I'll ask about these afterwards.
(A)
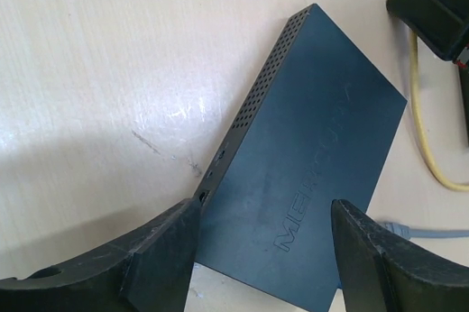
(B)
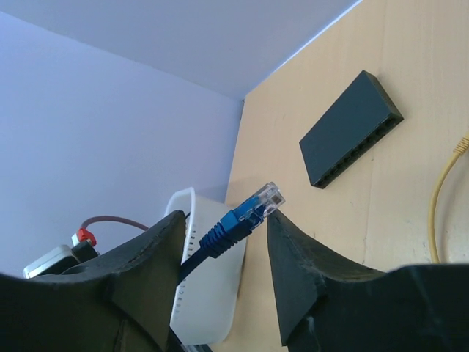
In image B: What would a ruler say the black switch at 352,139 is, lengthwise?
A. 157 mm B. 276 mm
A
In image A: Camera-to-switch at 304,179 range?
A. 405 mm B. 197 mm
B
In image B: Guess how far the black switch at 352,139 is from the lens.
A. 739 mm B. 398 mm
B
